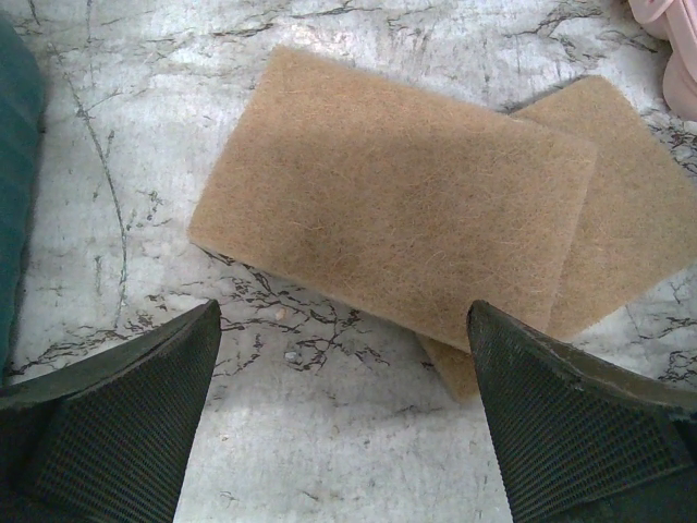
Query: If I drew a straight line from the point at (294, 16) to the point at (329, 59), how long would it be in cm?
Result: 3.1cm
Query: So how far away from us is the point at (461, 204) in this picture in cm?
Result: 17.3cm
Query: How long would a straight line from the point at (624, 262) to the point at (215, 74) be in cm?
Result: 20.9cm
Query: If you measured straight from the point at (367, 349) to the point at (461, 204) with a ruler, what would you get in cm?
Result: 7.1cm
Query: please estimate depth for the point at (329, 59)
In cm, please.
Result: 21.3cm
Query: Estimate depth: the point at (294, 16). In cm, please.
Result: 21.9cm
Query: Estimate the distance between the camera and the point at (118, 90). In cm, please.
Result: 20.2cm
Query: I'd like the distance from the camera to the point at (624, 262). In cm, please.
Result: 18.6cm
